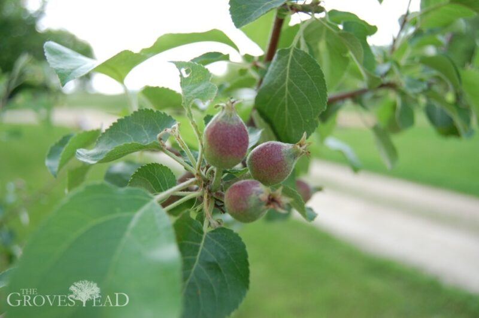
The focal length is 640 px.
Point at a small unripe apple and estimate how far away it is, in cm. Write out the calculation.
Pixel: (226, 138)
Opposite edges: (222, 168), (230, 100)
Size in the image = √((230 − 222)² + (168 − 100)²) = 68 px
Physical size ≈ 2.5 cm
Distance = focal length × physical size / size in the image = 640 × 2.5 / 68 = 23.5 cm
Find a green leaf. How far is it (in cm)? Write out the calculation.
Pixel: (125, 58)
Opposite edges: (53, 67), (229, 38)
Size in the image = √((229 − 53)² + (67 − 38)²) = 178 px
Physical size ≈ 8.4 cm
Distance = focal length × physical size / size in the image = 640 × 8.4 / 178 = 30.2 cm
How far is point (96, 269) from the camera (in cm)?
19.7
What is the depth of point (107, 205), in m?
0.21
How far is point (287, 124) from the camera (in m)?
0.29
